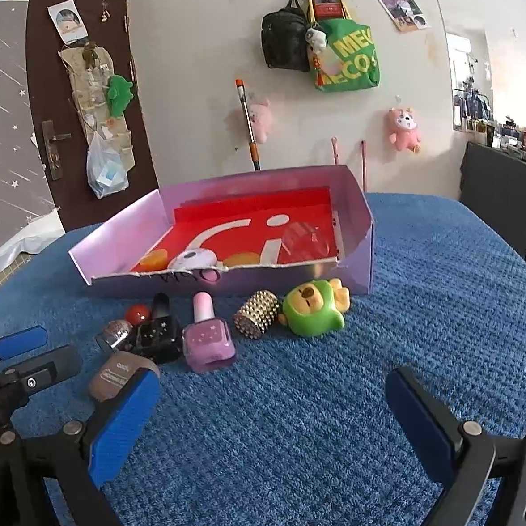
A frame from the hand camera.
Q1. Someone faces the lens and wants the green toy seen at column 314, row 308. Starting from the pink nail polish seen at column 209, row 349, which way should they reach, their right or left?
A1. left

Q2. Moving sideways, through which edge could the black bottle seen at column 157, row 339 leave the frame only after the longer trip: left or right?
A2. right

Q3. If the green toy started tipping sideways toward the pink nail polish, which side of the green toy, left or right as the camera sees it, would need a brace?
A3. left

